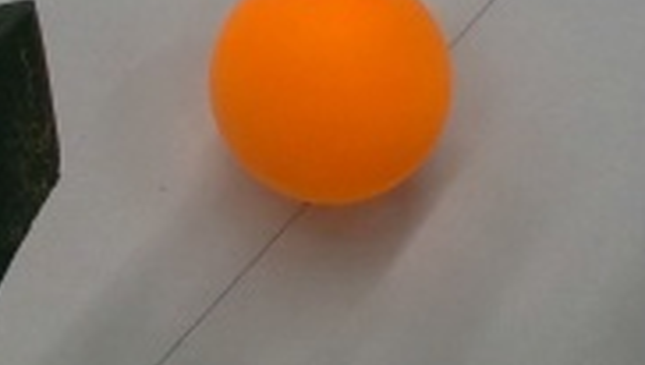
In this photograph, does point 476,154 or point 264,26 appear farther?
point 476,154

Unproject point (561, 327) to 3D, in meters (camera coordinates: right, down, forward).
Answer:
(0.042, 0.025, 0.138)

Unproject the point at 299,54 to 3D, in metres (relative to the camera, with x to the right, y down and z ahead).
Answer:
(-0.003, -0.019, 0.111)

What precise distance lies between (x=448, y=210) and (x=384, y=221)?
0.040ft

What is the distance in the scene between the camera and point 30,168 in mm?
91

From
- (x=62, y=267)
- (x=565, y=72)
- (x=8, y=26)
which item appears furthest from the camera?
(x=565, y=72)

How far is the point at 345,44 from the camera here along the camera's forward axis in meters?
0.111

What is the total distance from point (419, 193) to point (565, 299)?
0.105 ft

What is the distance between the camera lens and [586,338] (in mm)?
138

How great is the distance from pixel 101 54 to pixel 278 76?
0.053 meters

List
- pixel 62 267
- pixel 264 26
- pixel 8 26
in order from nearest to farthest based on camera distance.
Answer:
pixel 8 26
pixel 264 26
pixel 62 267

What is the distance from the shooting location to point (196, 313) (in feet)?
0.439

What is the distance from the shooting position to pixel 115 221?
0.138 metres

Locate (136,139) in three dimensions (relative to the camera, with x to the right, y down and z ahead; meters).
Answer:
(-0.035, -0.008, 0.143)

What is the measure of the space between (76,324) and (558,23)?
0.365 feet

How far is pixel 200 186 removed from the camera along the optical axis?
0.464ft

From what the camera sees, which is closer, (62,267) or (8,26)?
(8,26)

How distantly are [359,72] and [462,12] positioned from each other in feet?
0.186

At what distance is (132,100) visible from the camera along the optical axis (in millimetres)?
146

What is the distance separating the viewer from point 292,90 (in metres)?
0.111

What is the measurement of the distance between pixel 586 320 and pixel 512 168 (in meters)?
0.030

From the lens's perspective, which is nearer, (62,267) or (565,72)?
(62,267)

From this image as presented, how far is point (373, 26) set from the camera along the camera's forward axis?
0.113m
